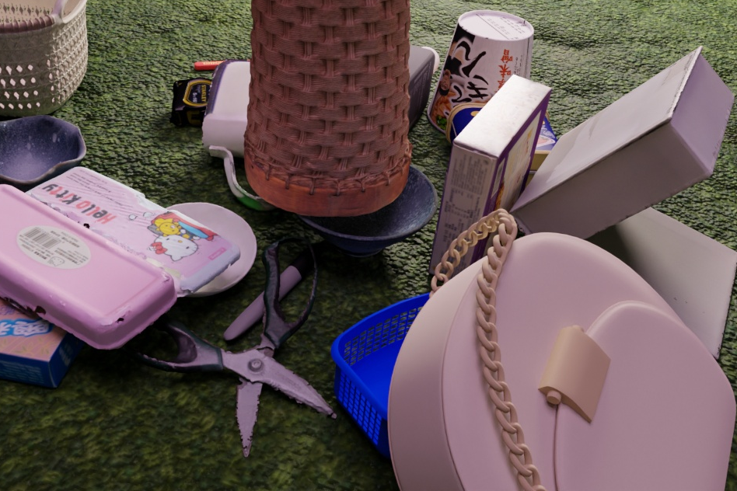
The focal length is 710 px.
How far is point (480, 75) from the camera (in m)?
0.780
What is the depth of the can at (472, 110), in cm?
77.5
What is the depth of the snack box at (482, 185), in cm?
64.4
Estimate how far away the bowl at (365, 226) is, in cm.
65.7
